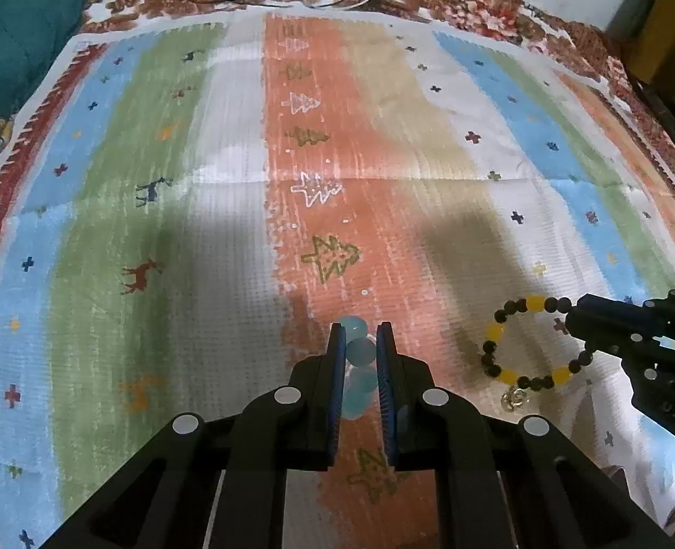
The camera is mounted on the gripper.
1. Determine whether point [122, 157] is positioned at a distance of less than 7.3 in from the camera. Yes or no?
No.
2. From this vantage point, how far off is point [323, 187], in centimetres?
26.9 cm.
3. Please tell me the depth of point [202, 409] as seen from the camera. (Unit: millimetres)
176 mm.
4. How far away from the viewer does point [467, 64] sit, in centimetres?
44.7 cm.
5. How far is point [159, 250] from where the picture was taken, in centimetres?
21.9 cm.
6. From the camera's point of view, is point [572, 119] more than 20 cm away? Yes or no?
Yes.
